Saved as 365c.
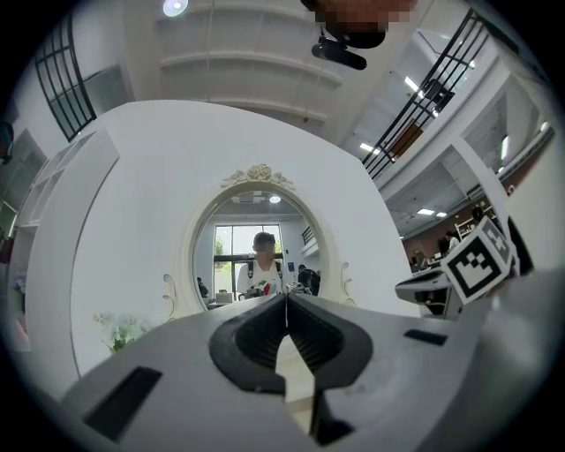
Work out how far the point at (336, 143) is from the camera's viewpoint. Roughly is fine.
3867 millimeters
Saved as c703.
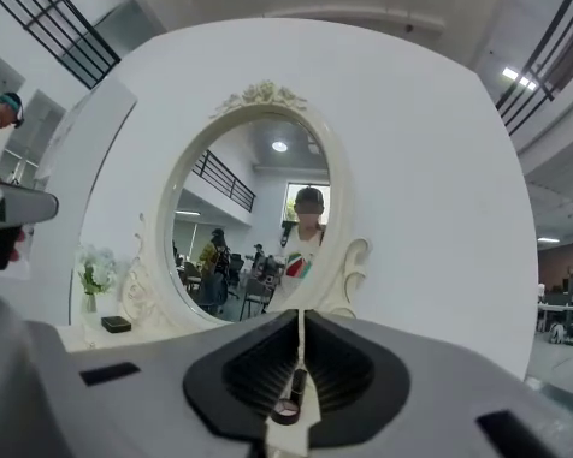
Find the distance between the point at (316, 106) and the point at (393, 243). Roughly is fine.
397 millimeters
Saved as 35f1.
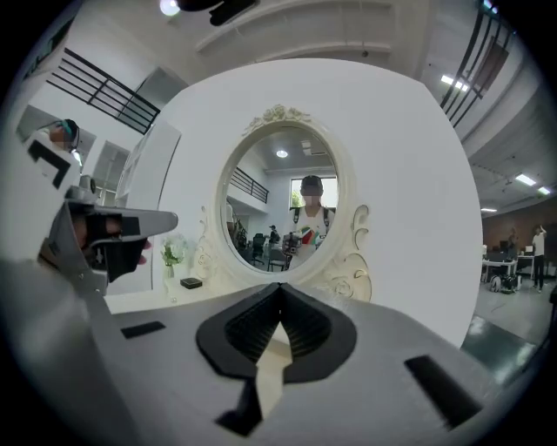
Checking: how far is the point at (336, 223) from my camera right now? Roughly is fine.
341 millimeters
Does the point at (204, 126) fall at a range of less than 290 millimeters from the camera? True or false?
false
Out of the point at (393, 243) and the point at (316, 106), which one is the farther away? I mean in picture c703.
the point at (316, 106)
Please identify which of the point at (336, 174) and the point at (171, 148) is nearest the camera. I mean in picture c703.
the point at (336, 174)
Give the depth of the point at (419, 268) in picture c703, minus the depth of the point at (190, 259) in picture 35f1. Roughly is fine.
-221 millimeters
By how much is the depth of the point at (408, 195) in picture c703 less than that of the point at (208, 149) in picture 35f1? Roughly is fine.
270 millimeters
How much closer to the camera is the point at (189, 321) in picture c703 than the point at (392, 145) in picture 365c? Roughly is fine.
1826 millimeters
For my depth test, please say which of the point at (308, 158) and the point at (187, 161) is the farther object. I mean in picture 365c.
the point at (308, 158)
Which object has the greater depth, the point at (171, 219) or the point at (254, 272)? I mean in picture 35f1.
the point at (254, 272)
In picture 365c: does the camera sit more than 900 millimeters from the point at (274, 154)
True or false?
false
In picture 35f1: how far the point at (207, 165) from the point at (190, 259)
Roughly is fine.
464 millimeters
